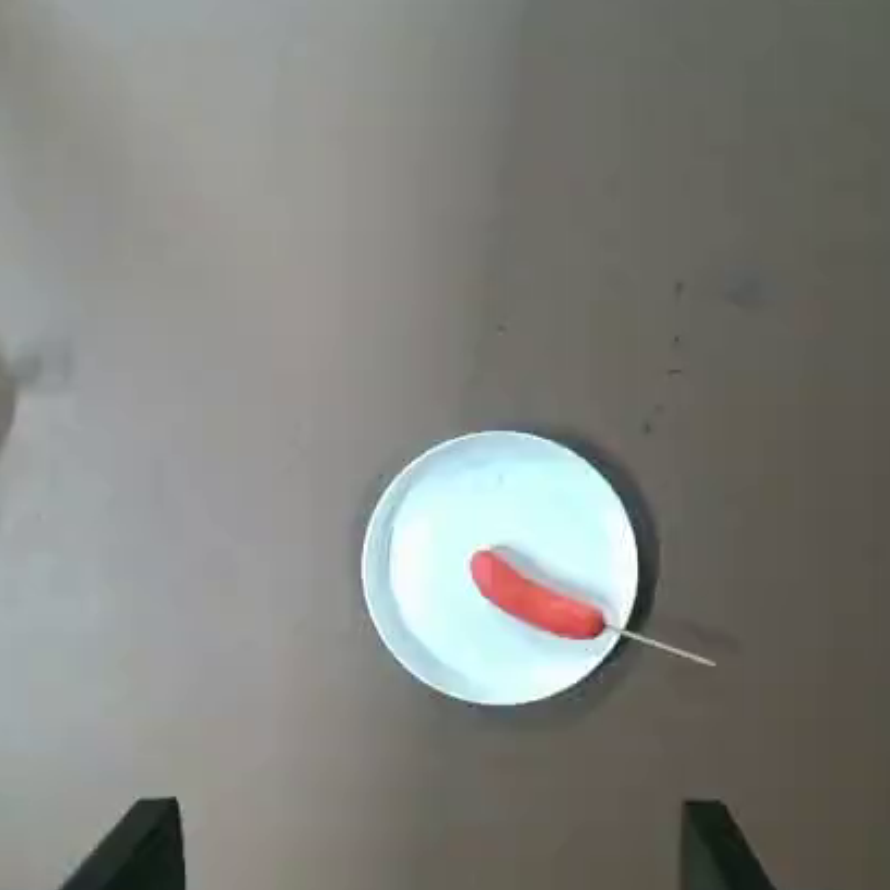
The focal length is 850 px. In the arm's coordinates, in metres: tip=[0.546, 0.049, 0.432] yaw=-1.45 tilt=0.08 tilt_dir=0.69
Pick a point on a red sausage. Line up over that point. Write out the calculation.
Red sausage: pixel (516, 595)
Where the gripper would land: (500, 566)
Gap right in the image ≈ 0.011 m
Gap up in the image ≈ -0.018 m
Image right, in the arm's axes = (cos(yaw), sin(yaw)) = (cos(-1.45), sin(-1.45)) = (0.121, -0.993)
Image up, in the arm's axes = (-sin(yaw), cos(yaw)) = (0.993, 0.121)
Move = gap right × image right + gap up × image up = 0.011 × (0.121, -0.993) + (-0.018) × (0.993, 0.121) = (-0.017, -0.013) m
New position = tip + move = (0.546, 0.049) + (-0.017, -0.013) = (0.529, 0.036) m
Distance to move = √((-0.017)² + (-0.013)²) = 0.021 m
Lined up before the move (within 0.02 m)? 0.021 ≥ 0.02, so no
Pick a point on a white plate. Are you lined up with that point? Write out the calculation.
White plate: pixel (521, 492)
Where the gripper would land: (500, 566)
Gap right in the image ≈ 0.014 m
Gap up in the image ≈ 0.048 m
Image right, in the arm's axes = (cos(yaw), sin(yaw)) = (cos(-1.45), sin(-1.45)) = (0.121, -0.993)
Image up, in the arm's axes = (-sin(yaw), cos(yaw)) = (0.993, 0.121)
Move = gap right × image right + gap up × image up = 0.014 × (0.121, -0.993) + 0.048 × (0.993, 0.121) = (0.049, -0.008) m
New position = tip + move = (0.546, 0.049) + (0.049, -0.008) = (0.595, 0.041) m
Distance to move = √(0.049² + (-0.008)²) = 0.050 m
Lined up (within 0.02 m)? 0.050 ≥ 0.02, so no
